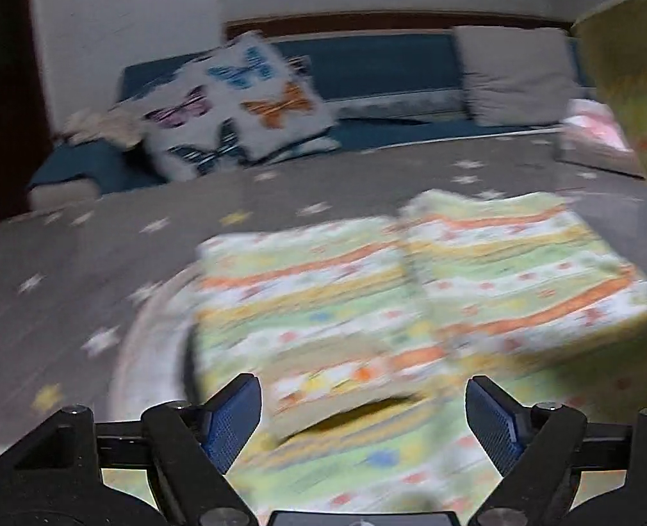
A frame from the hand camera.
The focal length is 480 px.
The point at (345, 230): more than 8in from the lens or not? Yes.
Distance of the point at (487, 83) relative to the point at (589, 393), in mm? Just about 1893mm.
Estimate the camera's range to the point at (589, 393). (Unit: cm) Roughly 21.9cm.
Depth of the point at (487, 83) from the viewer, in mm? Looks like 1831mm.
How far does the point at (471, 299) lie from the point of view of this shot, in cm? I'd say 31.1cm.
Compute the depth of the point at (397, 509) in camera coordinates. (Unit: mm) The depth is 176mm.
